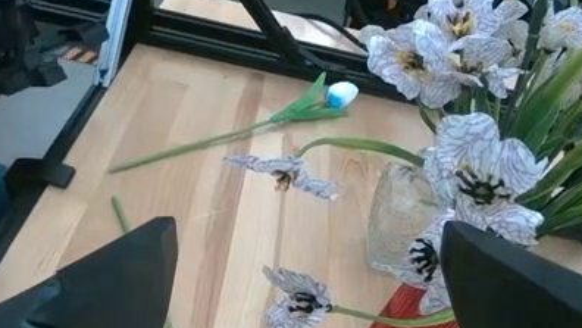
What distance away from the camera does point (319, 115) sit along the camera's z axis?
603 mm

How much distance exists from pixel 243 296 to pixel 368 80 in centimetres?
37.4

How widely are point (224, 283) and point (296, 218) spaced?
10.6 cm

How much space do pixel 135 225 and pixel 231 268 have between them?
98 mm

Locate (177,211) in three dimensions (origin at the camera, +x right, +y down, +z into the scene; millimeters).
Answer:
(-111, 46, 457)

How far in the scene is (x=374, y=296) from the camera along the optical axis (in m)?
0.440

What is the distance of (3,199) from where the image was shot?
45.5cm

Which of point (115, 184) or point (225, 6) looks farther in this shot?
point (225, 6)

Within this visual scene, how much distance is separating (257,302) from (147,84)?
0.315 meters

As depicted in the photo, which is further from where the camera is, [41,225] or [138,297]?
[41,225]

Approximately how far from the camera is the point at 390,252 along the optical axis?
17.15 inches

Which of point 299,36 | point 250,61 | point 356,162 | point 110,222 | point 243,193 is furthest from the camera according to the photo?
point 299,36

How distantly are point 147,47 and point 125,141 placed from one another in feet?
0.612

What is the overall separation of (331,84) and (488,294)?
1.921 ft

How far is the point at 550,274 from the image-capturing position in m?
0.080

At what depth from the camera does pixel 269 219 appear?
0.476 m

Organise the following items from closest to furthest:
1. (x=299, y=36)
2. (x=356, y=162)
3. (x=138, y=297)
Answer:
(x=138, y=297), (x=356, y=162), (x=299, y=36)

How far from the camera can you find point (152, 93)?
0.571 metres

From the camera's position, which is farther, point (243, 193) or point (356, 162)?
point (356, 162)

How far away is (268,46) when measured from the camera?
0.667 m

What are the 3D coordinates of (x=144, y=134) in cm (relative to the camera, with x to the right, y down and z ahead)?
(-16.3, -3.3, 52.0)

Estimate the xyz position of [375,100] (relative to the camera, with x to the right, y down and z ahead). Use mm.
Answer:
(116, -88, 666)

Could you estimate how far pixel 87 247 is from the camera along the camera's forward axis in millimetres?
408
